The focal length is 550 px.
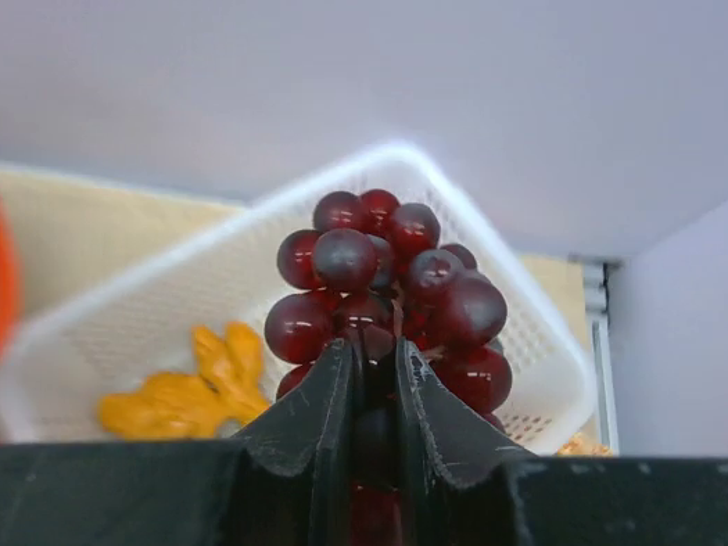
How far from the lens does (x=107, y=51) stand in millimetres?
371

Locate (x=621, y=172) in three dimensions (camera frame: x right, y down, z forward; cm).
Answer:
(21.5, -8.4, 44.9)

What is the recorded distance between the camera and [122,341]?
0.385 m

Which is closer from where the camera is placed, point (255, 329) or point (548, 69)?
point (548, 69)

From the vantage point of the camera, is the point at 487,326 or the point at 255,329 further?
the point at 255,329

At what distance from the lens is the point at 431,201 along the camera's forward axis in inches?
18.07

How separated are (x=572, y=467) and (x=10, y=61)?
0.464 m

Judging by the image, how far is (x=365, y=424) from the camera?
126 mm

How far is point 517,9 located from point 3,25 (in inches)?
12.71

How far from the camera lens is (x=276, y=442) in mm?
80

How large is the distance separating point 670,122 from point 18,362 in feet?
1.527

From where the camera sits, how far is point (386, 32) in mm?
340

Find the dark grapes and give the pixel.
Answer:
(383,284)

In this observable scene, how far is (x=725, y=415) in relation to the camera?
1.406 feet

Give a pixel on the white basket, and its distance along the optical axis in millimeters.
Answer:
(404,155), 447 millimeters

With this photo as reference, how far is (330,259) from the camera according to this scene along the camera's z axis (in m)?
0.160

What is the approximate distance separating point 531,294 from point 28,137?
0.433 meters

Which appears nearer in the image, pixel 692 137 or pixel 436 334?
pixel 436 334

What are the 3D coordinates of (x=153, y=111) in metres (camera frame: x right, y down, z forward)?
(-0.161, -0.123, 0.423)
